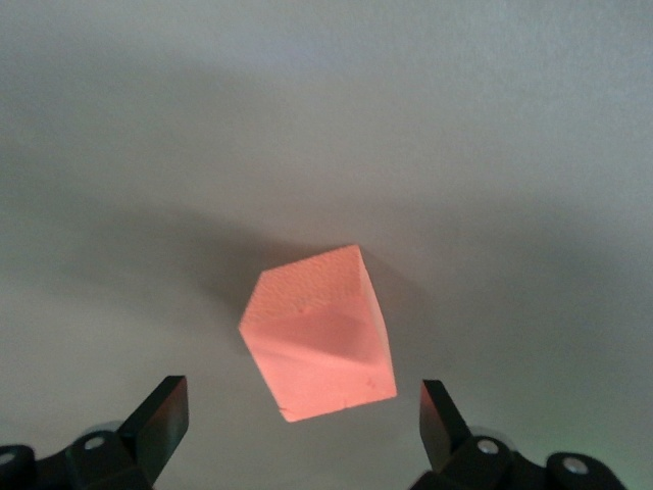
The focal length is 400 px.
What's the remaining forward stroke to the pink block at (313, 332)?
18 mm
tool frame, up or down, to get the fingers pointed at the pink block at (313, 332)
up
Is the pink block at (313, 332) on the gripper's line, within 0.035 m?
yep
